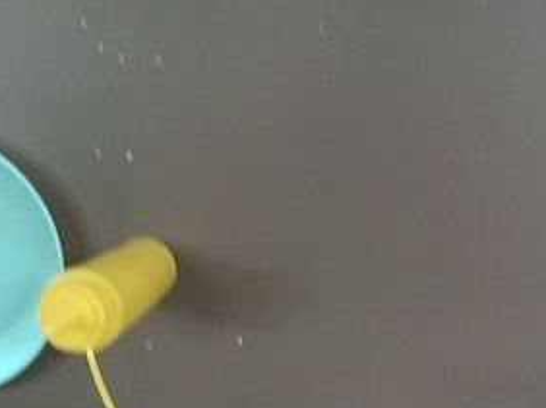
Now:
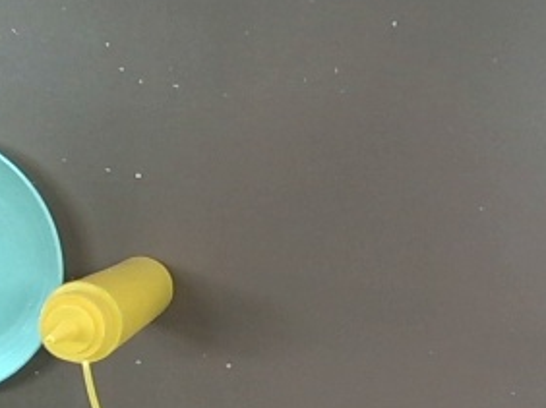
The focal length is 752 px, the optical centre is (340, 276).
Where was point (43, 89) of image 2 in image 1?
[24, 76]
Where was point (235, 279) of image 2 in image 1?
[237, 252]
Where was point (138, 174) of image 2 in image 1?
[128, 154]
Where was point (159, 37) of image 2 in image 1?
[135, 10]
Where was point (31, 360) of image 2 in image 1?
[42, 352]
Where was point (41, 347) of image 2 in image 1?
[46, 338]
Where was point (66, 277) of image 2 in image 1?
[66, 265]
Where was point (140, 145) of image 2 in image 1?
[127, 124]
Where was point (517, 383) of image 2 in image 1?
[535, 334]
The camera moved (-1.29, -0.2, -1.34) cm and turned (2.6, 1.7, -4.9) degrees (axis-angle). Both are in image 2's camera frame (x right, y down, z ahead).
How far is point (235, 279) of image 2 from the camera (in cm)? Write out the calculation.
Same point in image 1: (237, 252)
Lens distortion: small
Without the rotation = (237, 252) rotated by (-2.6, -1.7, 4.9) degrees = (215, 276)
Disparity in x = 215 - 235 = -20 px
Pixels from centre = 215 - 340 = -125 px
Depth = (focal length * move right - pixels from centre * move ahead) / disparity = (752 * (-1.29) - (-125) * (-1.34)) / (-20) = (-970.08 - 167.5) / (-20) = -1137.58 / (-20) = 56.9 cm
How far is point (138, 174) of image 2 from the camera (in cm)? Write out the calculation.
Same point in image 1: (128, 154)
Lens distortion: small
Without the rotation = (128, 154) rotated by (-2.6, -1.7, 4.9) degrees = (115, 169)
Disparity in x = 115 - 138 = -23 px
Pixels from centre = 115 - 340 = -225 px
Depth = (focal length * move right - pixels from centre * move ahead) / disparity = (752 * (-1.29) - (-225) * (-1.34)) / (-23) = (-970.08 - 301.5) / (-23) = -1271.58 / (-23) = 55.3 cm
